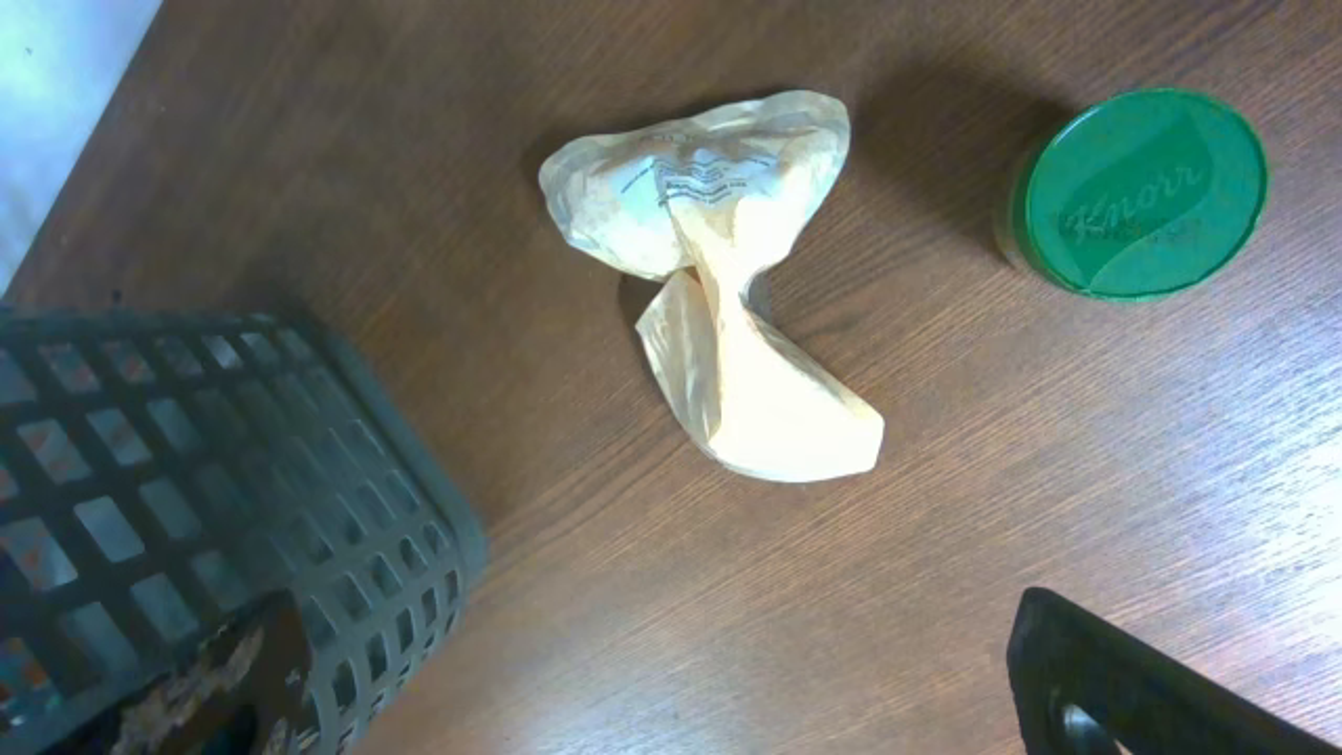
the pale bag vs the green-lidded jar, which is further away the pale bag
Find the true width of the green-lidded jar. 2.6 in
